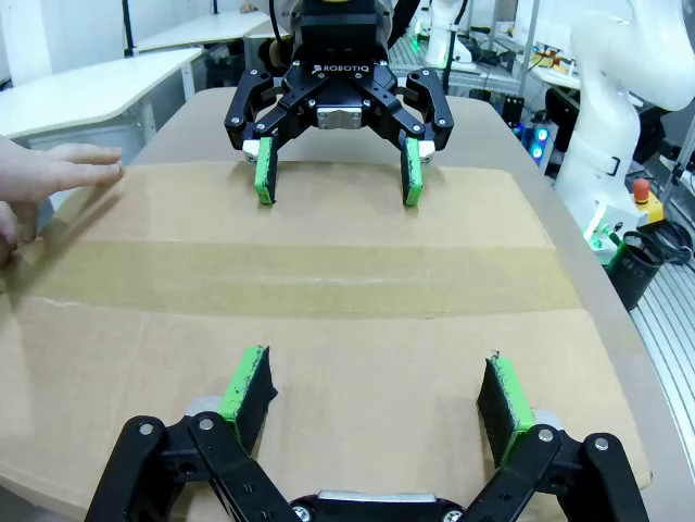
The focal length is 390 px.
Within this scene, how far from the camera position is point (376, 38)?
0.240 meters

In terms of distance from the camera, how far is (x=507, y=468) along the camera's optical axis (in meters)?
0.079

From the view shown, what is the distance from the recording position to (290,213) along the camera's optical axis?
0.779 feet

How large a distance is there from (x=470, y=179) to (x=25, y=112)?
46.94 inches

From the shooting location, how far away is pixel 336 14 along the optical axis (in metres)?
0.229

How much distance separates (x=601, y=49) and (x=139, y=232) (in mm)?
637

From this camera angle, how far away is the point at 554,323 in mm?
178

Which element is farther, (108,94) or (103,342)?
(108,94)

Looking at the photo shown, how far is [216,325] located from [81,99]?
0.990m

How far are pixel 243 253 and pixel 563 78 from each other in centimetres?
170.5

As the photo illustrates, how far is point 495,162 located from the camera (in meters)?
0.523

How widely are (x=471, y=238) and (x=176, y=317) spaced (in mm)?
169

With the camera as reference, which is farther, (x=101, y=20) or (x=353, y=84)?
(x=101, y=20)

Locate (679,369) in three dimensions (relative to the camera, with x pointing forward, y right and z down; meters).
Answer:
(0.425, 0.500, 0.154)

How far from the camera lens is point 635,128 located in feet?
1.575

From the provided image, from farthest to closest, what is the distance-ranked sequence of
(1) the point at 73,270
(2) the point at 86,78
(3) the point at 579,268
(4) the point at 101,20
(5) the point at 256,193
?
(4) the point at 101,20 > (2) the point at 86,78 > (3) the point at 579,268 > (5) the point at 256,193 > (1) the point at 73,270

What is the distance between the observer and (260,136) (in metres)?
0.246

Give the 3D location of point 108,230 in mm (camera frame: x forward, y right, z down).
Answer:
(215, -151, -23)

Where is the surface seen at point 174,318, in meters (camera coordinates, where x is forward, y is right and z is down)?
(0.171, -0.081, 0.024)

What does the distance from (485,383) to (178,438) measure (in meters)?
0.106

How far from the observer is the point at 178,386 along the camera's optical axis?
0.475 feet

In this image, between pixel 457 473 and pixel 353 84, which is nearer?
pixel 457 473

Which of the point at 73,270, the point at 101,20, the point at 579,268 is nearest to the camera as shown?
the point at 73,270
